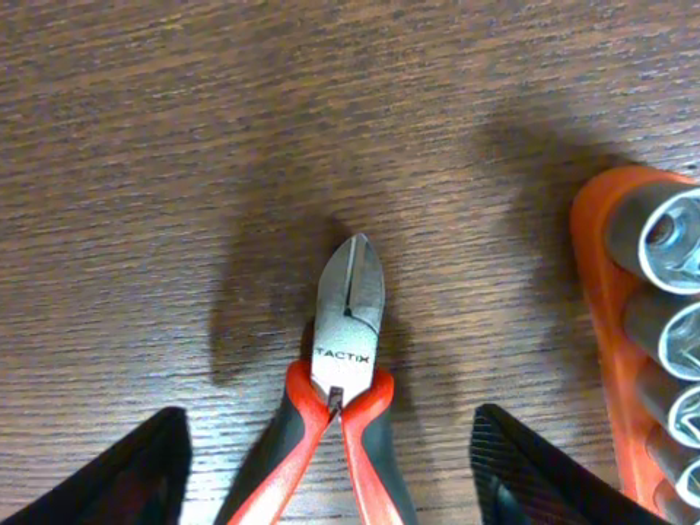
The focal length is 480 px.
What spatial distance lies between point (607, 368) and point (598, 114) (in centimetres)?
4.8

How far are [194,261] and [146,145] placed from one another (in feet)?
0.082

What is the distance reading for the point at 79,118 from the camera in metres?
0.090

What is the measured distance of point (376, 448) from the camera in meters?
0.094

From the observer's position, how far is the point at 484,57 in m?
0.083

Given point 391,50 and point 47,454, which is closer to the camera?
point 391,50

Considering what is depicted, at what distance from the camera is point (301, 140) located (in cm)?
8.9

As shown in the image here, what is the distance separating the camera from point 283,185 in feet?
0.302

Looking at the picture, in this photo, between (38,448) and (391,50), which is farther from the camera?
(38,448)

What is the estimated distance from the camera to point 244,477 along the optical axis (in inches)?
3.99

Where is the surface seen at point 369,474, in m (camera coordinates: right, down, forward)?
(0.004, 0.042, 0.095)

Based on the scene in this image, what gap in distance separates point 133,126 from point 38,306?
48 millimetres

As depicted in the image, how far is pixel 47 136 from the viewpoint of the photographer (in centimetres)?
9.2

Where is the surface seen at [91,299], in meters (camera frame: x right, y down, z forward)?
(-0.057, 0.008, 0.102)

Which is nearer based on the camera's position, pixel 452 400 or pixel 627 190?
pixel 627 190

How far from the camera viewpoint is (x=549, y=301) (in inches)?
3.77

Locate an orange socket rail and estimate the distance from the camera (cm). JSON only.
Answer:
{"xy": [603, 321], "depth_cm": 8.8}

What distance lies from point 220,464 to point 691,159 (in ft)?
0.385
